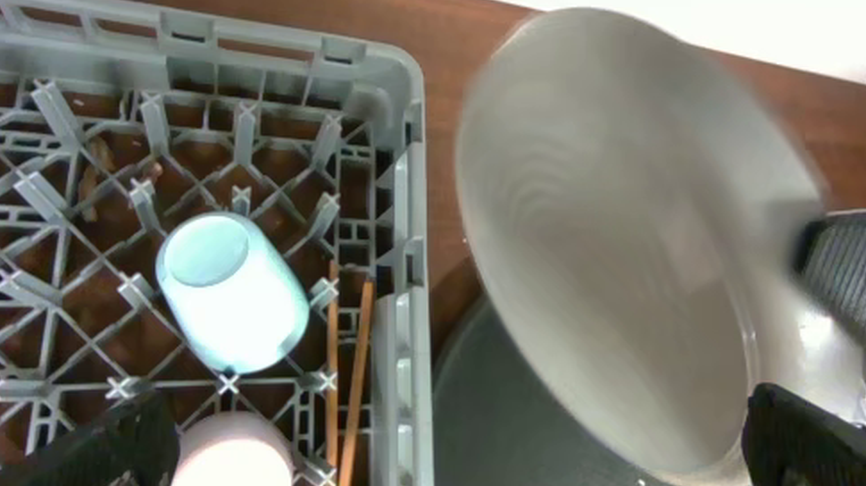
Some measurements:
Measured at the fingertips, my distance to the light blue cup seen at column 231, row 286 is 0.238m.
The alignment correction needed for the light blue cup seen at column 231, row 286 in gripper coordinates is 0.120m to the left and 0.093m down.
